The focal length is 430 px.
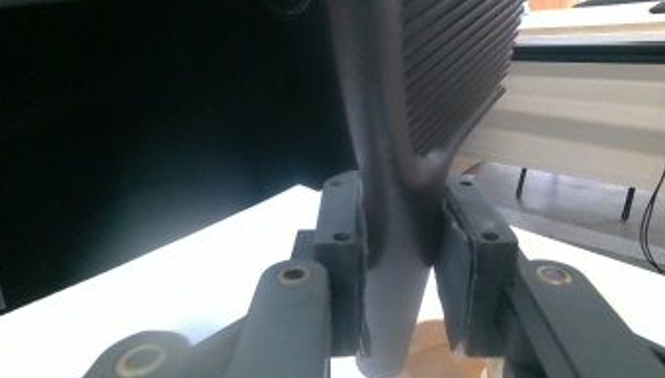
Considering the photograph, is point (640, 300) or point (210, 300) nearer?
point (640, 300)

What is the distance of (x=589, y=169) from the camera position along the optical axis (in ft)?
4.37

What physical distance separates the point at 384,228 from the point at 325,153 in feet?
5.15

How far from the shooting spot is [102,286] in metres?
0.47

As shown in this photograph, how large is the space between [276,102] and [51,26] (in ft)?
2.11

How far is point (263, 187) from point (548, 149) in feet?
3.26

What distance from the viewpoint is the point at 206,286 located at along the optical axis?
0.43m

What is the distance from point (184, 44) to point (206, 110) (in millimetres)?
194

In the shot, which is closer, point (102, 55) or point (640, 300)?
point (640, 300)

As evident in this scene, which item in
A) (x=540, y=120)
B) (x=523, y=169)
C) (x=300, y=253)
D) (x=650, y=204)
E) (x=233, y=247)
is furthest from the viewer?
(x=523, y=169)

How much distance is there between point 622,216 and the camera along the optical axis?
58.05 inches

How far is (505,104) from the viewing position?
1.49 metres

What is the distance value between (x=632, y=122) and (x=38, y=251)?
164.4 centimetres

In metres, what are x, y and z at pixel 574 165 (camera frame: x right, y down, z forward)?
(0.811, -0.079, 1.371)

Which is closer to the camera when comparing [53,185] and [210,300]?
[210,300]

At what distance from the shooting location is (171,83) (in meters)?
1.20

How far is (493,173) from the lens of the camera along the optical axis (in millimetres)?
1963

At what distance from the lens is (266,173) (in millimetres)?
1480

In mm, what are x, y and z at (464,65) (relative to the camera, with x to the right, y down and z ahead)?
(24, -22, 74)

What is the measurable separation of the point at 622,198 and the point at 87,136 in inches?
71.40

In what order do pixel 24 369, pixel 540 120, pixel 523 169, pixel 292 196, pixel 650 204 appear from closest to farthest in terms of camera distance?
pixel 24 369, pixel 292 196, pixel 650 204, pixel 540 120, pixel 523 169

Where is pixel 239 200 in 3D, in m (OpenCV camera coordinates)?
(-0.305, 0.038, 1.433)

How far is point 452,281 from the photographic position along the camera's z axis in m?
0.08
